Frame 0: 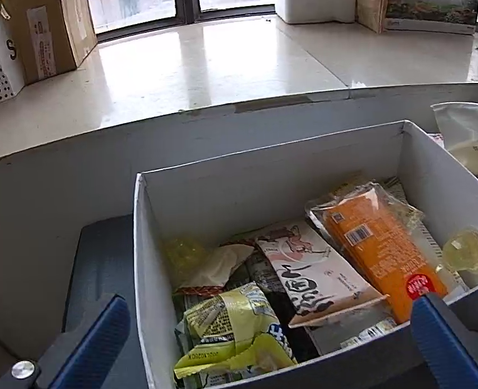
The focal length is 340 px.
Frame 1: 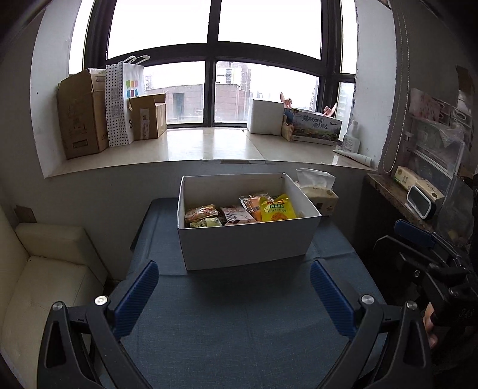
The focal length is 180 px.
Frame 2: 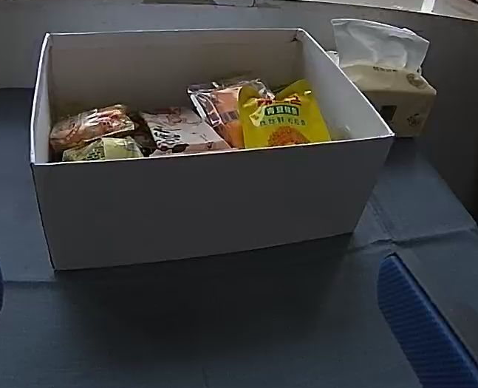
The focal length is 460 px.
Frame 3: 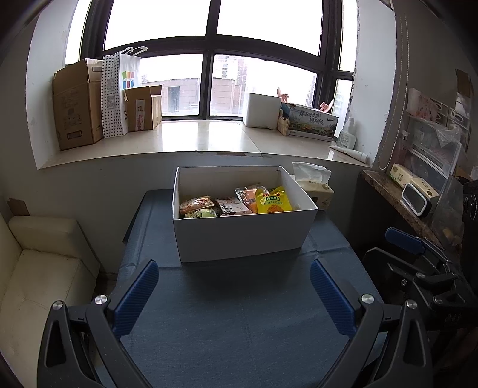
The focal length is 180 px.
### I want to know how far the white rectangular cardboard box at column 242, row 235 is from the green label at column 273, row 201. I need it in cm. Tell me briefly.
~12.2 centimetres

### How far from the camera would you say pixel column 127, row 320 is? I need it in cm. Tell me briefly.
Approximately 6.5 centimetres.

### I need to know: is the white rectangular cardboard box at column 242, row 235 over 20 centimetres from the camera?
yes

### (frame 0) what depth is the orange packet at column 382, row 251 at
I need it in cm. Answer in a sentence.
It's 27.2 centimetres away.

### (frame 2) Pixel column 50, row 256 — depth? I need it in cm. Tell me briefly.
36.9 centimetres or so.

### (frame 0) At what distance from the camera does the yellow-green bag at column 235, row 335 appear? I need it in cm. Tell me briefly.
Roughly 22.1 centimetres.

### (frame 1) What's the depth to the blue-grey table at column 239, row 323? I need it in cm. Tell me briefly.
Depth: 28.0 centimetres.

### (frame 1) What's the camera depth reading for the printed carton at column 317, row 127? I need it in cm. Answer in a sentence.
The camera is 81.0 centimetres from the printed carton at column 317, row 127.

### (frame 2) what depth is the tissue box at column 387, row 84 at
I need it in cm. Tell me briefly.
51.9 centimetres, roughly.

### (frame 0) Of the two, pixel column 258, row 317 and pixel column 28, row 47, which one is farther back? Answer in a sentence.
My answer is pixel column 28, row 47.

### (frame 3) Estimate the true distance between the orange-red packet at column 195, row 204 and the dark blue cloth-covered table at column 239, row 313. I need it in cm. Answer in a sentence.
The distance is about 24.3 centimetres.

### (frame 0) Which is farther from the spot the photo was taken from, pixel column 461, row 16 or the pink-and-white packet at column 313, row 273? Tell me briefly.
Pixel column 461, row 16, by depth.

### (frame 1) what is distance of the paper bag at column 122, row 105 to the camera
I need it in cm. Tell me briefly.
58.8 centimetres.

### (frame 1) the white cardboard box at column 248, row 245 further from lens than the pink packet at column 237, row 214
no

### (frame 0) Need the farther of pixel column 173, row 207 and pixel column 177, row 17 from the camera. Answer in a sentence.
I'd go with pixel column 177, row 17.

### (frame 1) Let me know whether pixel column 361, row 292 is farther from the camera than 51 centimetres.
no

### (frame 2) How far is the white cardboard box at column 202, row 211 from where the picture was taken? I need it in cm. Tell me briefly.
35.4 centimetres or so.

